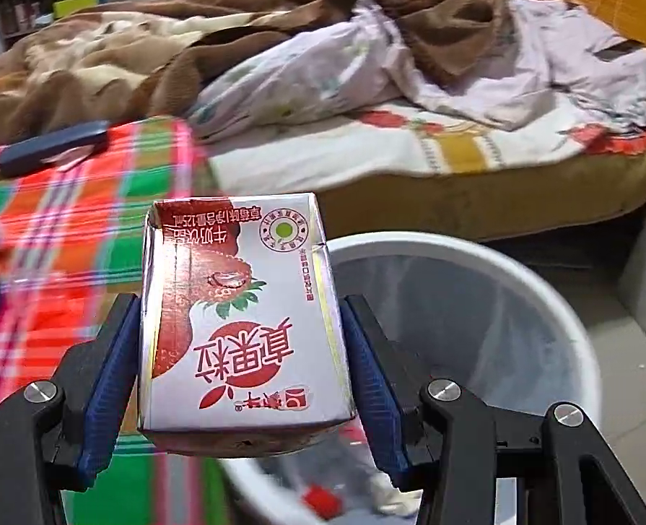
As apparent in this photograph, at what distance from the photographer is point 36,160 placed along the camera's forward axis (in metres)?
0.411

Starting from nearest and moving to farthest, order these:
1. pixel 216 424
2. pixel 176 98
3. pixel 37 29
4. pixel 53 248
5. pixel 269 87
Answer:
1. pixel 216 424
2. pixel 53 248
3. pixel 176 98
4. pixel 269 87
5. pixel 37 29

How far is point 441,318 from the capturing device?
1.175 feet

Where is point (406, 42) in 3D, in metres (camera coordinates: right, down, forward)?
(0.193, -0.449, 0.843)

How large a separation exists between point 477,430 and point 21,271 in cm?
34.9

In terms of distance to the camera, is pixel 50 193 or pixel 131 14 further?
pixel 131 14

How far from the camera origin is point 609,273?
1016 millimetres

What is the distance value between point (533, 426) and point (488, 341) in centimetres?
27.0

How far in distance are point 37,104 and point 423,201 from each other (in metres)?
0.641

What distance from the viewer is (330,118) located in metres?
0.771

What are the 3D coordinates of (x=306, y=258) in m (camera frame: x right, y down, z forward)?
(-0.004, -0.001, 0.120)

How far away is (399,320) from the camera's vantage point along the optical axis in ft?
1.217

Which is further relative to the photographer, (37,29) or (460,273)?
(37,29)

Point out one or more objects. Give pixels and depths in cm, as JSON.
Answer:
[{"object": "carton", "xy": [243, 331], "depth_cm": 10.6}, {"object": "bin", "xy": [499, 266], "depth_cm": 31.3}]

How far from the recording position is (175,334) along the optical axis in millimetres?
103

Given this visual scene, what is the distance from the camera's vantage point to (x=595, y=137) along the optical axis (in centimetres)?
74.2

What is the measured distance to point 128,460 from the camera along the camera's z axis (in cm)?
20.0

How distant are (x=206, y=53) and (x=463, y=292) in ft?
1.833
